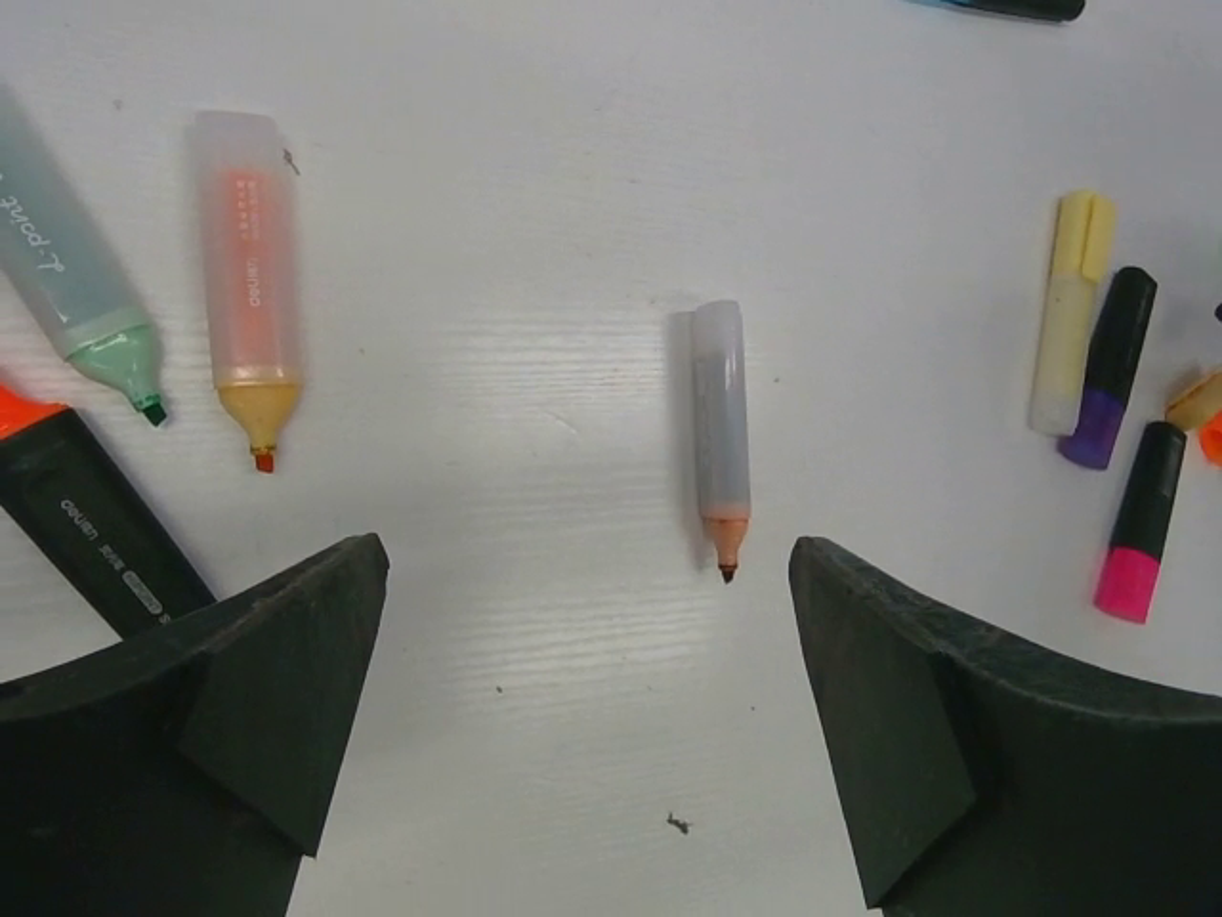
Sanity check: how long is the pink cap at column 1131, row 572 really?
Approx. 35 mm
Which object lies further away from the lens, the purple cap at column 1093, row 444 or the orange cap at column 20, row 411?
The purple cap
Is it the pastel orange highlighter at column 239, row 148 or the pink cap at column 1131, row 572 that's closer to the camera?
The pastel orange highlighter
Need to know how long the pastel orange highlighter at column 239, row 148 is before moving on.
Approx. 105 mm
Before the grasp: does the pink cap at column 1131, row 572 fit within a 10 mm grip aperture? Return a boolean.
False
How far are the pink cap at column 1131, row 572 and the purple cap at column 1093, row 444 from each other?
Approx. 71 mm
